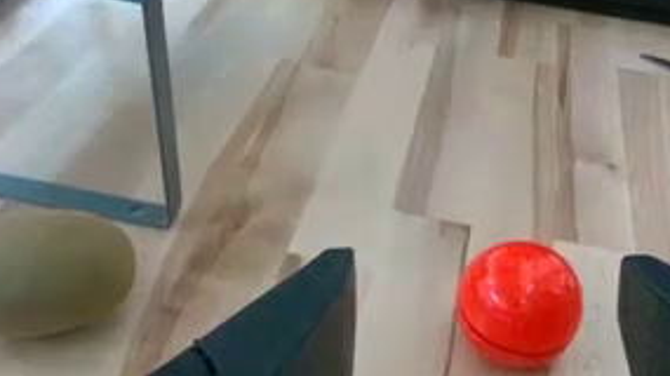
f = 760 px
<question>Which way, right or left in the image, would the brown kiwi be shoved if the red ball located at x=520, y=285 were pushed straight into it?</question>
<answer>Left.</answer>
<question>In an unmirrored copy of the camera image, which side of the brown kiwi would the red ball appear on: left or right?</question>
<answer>Right.</answer>
